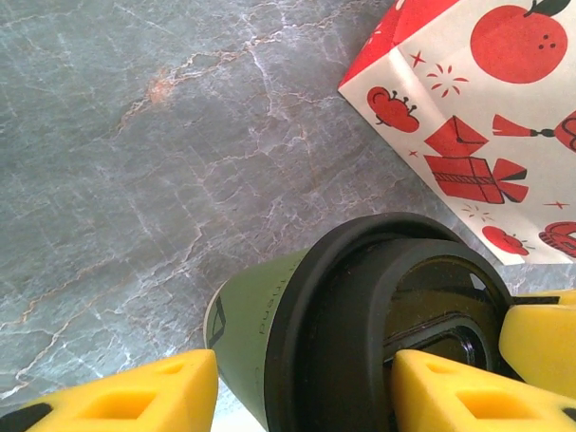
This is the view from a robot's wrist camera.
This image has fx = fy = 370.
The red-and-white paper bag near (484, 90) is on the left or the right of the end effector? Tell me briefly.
I'm going with right.

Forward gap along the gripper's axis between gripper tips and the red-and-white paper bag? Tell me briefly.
The red-and-white paper bag is 5.2 inches ahead.

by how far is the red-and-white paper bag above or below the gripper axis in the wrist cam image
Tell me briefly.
Estimate: 2.1 inches up.

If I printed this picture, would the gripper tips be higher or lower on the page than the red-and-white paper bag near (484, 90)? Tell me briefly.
In the picture, the gripper tips appear lower than the red-and-white paper bag near (484, 90).

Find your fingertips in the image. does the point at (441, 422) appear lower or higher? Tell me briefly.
In the image, the point at (441, 422) appears lower than the fingertips.

